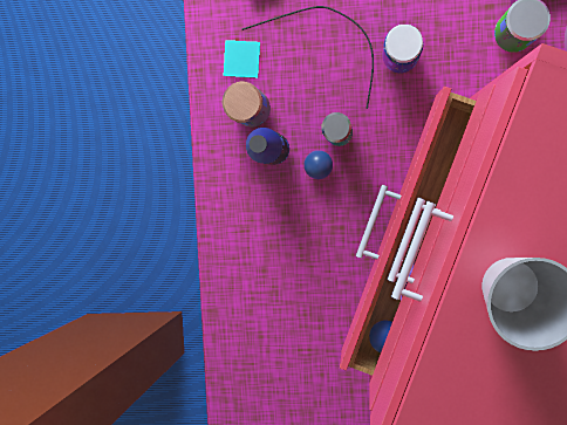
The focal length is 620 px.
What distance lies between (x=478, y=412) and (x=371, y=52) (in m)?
0.75

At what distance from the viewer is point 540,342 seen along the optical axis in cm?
58.5

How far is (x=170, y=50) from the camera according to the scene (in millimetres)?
2122

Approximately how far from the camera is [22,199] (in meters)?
2.22

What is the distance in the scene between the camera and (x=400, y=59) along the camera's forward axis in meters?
1.09

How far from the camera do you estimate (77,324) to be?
80.19 inches

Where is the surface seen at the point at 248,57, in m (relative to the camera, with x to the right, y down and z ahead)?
(-0.067, -0.305, 1.234)

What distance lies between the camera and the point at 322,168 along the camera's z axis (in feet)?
3.87

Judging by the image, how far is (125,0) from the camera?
2132mm

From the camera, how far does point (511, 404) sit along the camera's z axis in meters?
0.68

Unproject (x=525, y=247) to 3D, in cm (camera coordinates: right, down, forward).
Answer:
(26.5, 3.9, 66.8)

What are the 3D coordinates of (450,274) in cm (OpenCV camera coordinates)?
(19.0, 7.1, 69.7)

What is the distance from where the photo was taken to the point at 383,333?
1030 mm
